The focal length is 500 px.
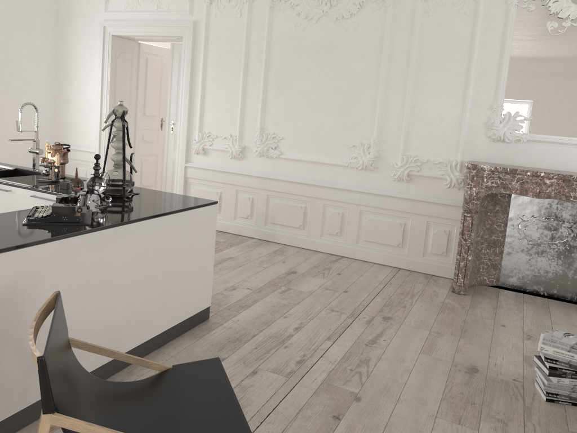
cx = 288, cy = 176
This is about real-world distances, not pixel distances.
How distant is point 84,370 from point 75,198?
109 centimetres

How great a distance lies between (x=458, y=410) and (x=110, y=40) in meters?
6.20

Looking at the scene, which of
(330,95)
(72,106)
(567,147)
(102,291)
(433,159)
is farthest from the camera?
(72,106)

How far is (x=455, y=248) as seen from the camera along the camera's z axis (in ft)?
16.8

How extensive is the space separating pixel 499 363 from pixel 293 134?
3.30 metres

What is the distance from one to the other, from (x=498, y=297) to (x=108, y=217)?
3.68 metres

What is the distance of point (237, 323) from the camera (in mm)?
3638

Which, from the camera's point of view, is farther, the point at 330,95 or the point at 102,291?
the point at 330,95

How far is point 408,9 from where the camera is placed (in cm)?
515

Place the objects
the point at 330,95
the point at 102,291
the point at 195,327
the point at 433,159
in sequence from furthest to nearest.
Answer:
1. the point at 330,95
2. the point at 433,159
3. the point at 195,327
4. the point at 102,291

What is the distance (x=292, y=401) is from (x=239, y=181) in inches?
145

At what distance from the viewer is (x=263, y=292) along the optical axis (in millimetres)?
4309

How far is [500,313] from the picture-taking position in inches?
169

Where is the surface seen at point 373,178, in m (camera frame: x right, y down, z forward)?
(0.93, 0.02, 5.44)

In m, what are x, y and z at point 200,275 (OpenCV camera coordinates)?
(-0.62, 0.70, 3.49)

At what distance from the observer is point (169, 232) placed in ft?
10.2

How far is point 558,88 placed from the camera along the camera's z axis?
15.2 feet

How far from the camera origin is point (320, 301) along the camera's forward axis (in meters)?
4.22

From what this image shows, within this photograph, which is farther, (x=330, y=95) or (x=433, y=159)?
(x=330, y=95)

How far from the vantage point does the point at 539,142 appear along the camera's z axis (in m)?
4.72

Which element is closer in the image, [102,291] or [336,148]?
[102,291]

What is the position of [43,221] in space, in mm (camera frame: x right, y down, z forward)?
(-1249, 230, 2536)

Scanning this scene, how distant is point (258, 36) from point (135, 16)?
6.26ft
